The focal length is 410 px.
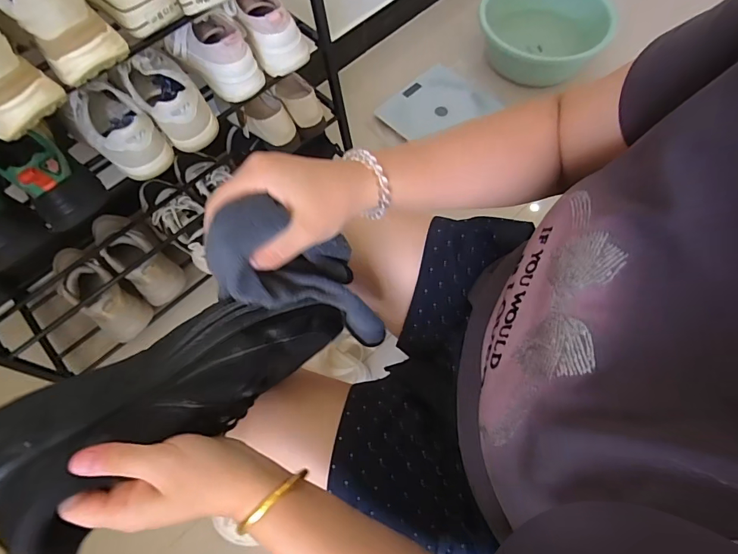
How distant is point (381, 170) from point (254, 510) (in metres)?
0.247

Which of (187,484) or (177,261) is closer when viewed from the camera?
(187,484)

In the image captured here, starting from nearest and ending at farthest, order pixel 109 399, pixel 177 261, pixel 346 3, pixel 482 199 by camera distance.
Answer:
pixel 109 399
pixel 482 199
pixel 177 261
pixel 346 3

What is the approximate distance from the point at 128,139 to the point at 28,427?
0.431 meters

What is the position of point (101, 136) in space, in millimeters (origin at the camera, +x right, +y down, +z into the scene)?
(-382, -201, 593)

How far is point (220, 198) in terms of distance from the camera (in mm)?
262

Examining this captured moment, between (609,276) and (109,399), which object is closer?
(609,276)

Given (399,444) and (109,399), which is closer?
(109,399)

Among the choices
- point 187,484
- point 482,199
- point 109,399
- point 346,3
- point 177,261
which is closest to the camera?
point 187,484

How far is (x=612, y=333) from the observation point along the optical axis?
20.1 centimetres

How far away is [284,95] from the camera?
2.837 ft

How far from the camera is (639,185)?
221 mm

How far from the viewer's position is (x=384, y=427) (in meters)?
0.387

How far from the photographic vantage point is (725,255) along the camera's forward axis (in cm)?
18.1

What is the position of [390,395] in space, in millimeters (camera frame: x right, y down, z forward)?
(22, 120, 420)

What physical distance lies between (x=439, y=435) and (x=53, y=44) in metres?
0.589

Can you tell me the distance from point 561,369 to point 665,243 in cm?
7.8

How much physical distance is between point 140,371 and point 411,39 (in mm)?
1251

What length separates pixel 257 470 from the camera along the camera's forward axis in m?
0.288

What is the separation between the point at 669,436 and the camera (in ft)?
0.521

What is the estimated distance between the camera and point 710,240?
0.611 feet

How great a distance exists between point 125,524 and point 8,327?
2.874 feet

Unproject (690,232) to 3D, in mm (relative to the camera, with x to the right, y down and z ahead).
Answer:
(150, -21, 194)
